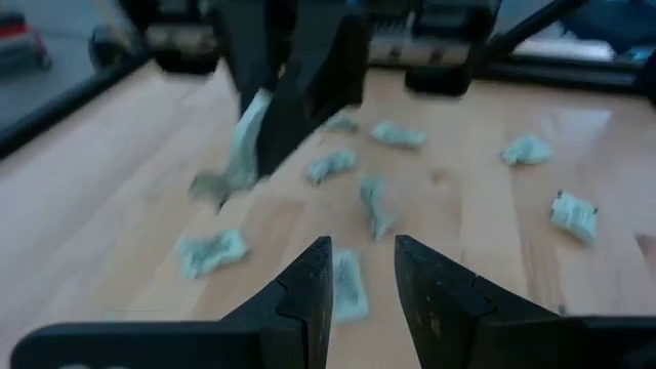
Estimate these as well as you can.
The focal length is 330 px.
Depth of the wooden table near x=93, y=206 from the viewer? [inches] Its depth is about 12.4 inches.
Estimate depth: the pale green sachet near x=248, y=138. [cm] About 12.8 centimetres from the camera.
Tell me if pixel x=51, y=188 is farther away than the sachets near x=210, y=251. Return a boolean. True
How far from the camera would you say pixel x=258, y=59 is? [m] Close to 0.146 metres.
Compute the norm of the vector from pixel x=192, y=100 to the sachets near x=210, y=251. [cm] ~26.3 centimetres
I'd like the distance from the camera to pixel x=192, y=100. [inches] I'd estimate 17.8 inches.
